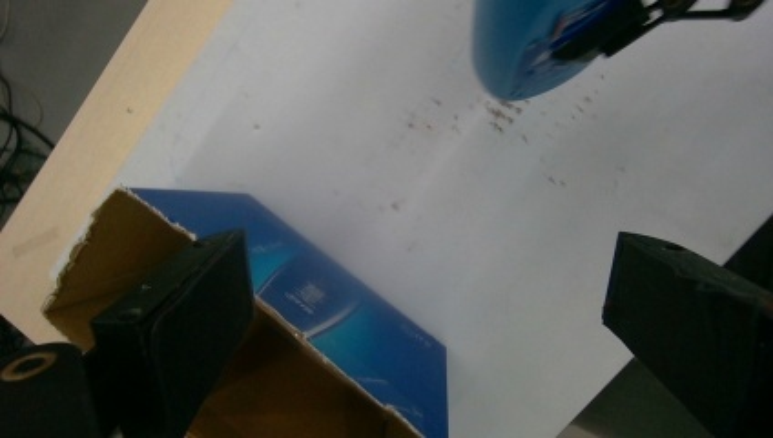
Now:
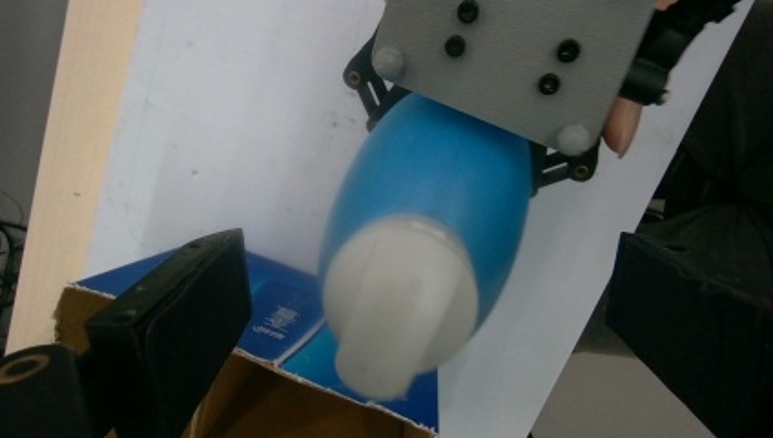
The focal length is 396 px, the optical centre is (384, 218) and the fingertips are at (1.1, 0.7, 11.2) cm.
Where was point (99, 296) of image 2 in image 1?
[146, 207]
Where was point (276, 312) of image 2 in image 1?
[305, 287]
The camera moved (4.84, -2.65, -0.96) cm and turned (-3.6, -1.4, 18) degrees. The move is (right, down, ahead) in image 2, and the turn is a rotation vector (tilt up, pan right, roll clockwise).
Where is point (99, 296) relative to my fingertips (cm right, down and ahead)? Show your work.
In image 1: (146, 207)
Lens distortion: small
Corrected for the turn = (146, 207) rotated by (3.6, 1.4, -18) degrees = (164, 254)
Parallax in x = 164 - 99 = 65 px
Pixels from centre = 164 - 384 = -220 px
Depth = (focal length * move right - pixels from centre * move ahead) / parallax = (396 * 4.84 - (-220) * (-0.96)) / 65 = (1916.64 - 211.2) / 65 = 1705.44 / 65 = 26.2 cm
Right of the camera ≈ -19.1 cm
Down from the camera ≈ 5.2 cm
Offset = (right, down, depth) - fingertips = (-19.1, 5.2, 26.2) - (1.1, 0.7, 11.2) = (-20.2, 4.5, 15.0) cm
Is that point where the fingertips would close? no
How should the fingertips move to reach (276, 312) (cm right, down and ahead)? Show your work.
In image 1: (305, 287)
Lens distortion: small
Corrected for the turn = (305, 287) rotated by (3.6, 1.4, -18) degrees = (337, 281)
Parallax in x = 337 - 276 = 61 px
Pixels from centre = 337 - 384 = -47 px
Depth = (focal length * move right - pixels from centre * move ahead) / parallax = (396 * 4.84 - (-47) * (-0.96)) / 61 = (1916.64 - 45.12) / 61 = 1871.52 / 61 = 30.7 cm
Right of the camera ≈ -8.5 cm
Down from the camera ≈ 7.4 cm
Offset = (right, down, depth) - fingertips = (-8.5, 7.4, 30.7) - (1.1, 0.7, 11.2) = (-9.6, 6.7, 19.5) cm
Is that point where the fingertips would close? no
